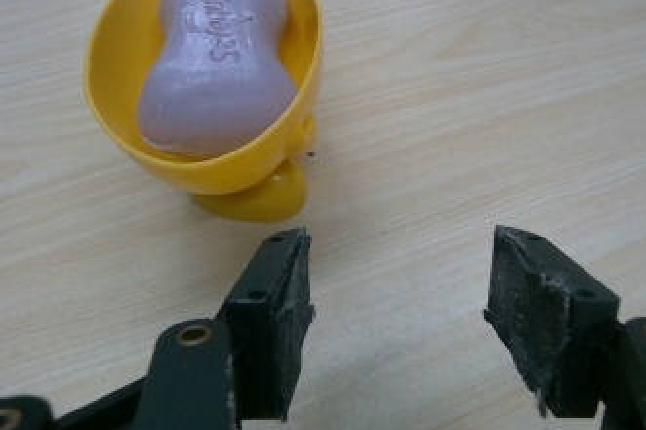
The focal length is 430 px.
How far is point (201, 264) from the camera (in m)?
0.16
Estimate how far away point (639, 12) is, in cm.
26.8
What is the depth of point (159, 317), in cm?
14.5
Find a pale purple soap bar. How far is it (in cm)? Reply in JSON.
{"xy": [219, 88], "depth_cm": 12.4}
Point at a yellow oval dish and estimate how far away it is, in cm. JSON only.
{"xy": [244, 184], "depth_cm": 12.9}
